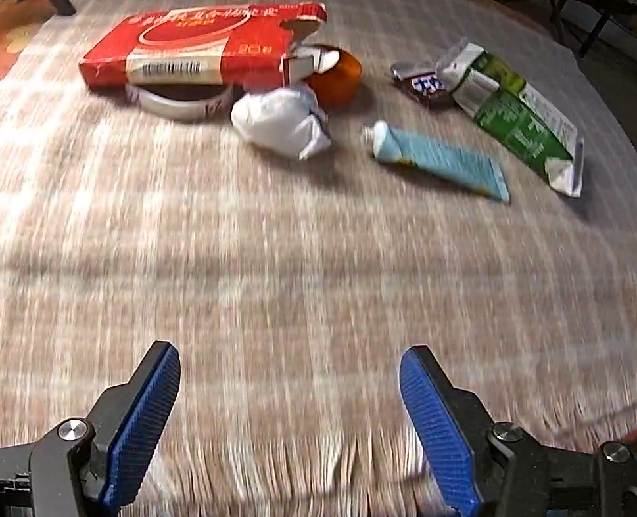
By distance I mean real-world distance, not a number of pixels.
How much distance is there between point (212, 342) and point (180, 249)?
0.05 metres

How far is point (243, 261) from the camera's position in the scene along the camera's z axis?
0.620 ft

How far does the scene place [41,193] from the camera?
0.18m

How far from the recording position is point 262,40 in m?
0.20

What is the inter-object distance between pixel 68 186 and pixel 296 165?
5.04 inches

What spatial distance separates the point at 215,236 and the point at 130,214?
0.04 meters

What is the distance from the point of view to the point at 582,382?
0.671 ft

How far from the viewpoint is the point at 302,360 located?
17.5cm

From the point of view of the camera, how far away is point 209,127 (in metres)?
0.22

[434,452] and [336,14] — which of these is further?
[336,14]

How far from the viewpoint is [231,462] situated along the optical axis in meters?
0.15

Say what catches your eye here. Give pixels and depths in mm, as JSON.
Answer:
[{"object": "light blue tube", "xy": [440, 161], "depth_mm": 240}, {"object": "small dark wrapper", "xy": [424, 85], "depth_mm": 282}, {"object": "green-and-white carton", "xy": [516, 118], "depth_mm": 267}, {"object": "checked cloth", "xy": [220, 253], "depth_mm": 188}, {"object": "orange lid", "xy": [338, 79], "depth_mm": 241}, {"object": "crumpled white wad", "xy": [283, 121], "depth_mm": 202}]

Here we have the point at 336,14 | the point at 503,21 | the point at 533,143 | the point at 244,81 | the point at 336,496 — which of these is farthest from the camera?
the point at 503,21

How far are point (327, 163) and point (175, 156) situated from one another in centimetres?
8.6

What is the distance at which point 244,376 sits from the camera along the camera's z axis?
0.544ft

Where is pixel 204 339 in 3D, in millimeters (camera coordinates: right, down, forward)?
(-49, 36, 169)

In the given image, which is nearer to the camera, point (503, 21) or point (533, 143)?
point (533, 143)

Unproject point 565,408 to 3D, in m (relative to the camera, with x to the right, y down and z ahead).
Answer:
(0.145, 0.087, 0.193)
